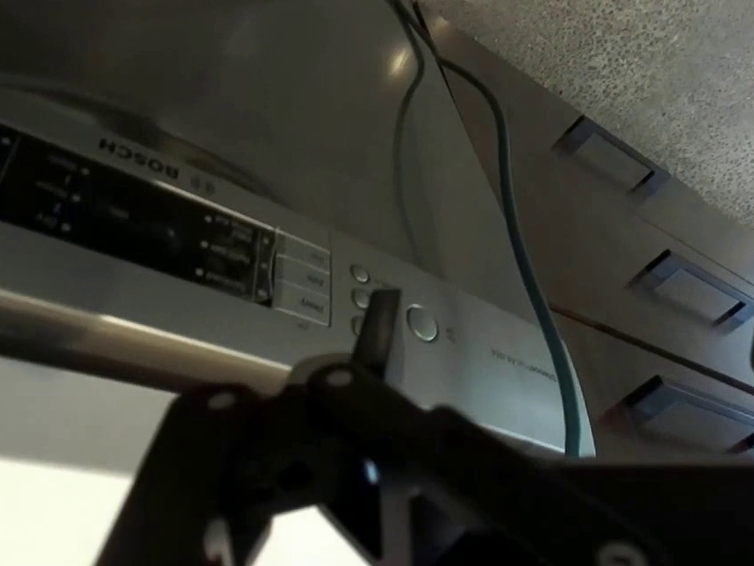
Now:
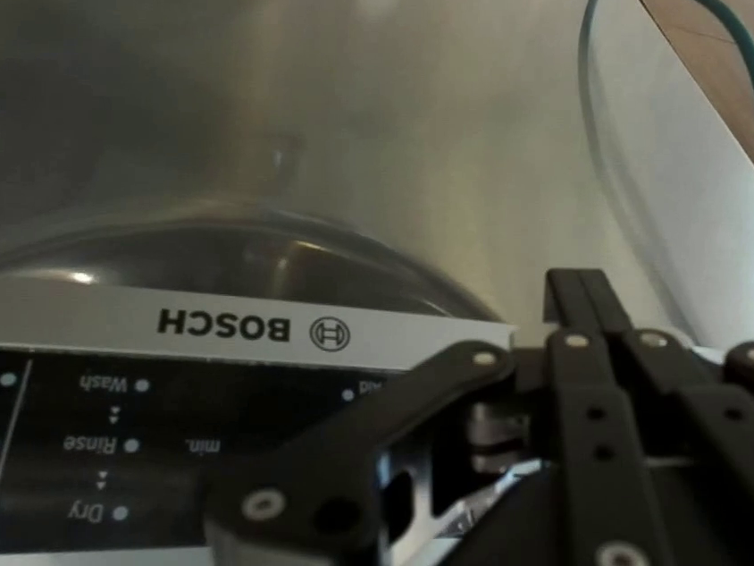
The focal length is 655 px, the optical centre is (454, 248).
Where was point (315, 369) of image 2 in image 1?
[191, 199]
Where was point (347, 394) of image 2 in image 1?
[208, 218]
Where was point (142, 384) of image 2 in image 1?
[85, 170]
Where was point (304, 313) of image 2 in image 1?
[188, 169]
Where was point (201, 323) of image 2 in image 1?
[125, 152]
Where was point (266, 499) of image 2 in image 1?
on the gripper
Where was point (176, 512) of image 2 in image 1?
[100, 237]
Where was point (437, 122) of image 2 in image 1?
[287, 114]
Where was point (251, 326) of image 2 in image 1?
[155, 164]
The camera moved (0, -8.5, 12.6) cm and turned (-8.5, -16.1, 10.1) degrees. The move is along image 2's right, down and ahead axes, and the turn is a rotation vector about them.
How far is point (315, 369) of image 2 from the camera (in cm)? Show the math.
In image 1: (191, 199)
Lens distortion: small
Without the rotation = (191, 199) rotated by (8.5, 16.1, -10.1) degrees = (372, 135)
Disparity in y = 135 - 369 = -234 px
Pixels from centre = 135 - 248 = -113 px
Depth = (focal length * move down - pixels from centre * move ahead) / disparity = (655 * (-8.5) - (-113) * 12.6) / (-234) = (-5567.5 - (-1423.8)) / (-234) = -4143.7 / (-234) = 17.7 cm
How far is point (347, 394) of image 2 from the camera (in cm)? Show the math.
In image 1: (208, 218)
Lens distortion: small
Without the rotation = (208, 218) rotated by (8.5, 16.1, -10.1) degrees = (390, 150)
Disparity in y = 150 - 394 = -244 px
Pixels from centre = 150 - 248 = -98 px
Depth = (focal length * move down - pixels from centre * move ahead) / disparity = (655 * (-8.5) - (-98) * 12.6) / (-244) = (-5567.5 - (-1234.8)) / (-244) = -4332.7 / (-244) = 17.8 cm
